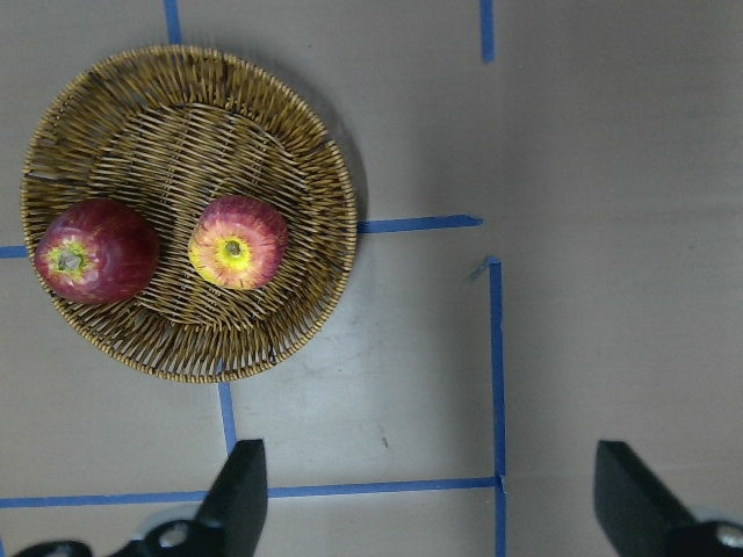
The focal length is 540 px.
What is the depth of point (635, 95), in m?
0.415
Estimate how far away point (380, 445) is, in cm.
48.3
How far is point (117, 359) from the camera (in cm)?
42.9
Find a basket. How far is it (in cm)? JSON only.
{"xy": [164, 130], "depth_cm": 41.8}
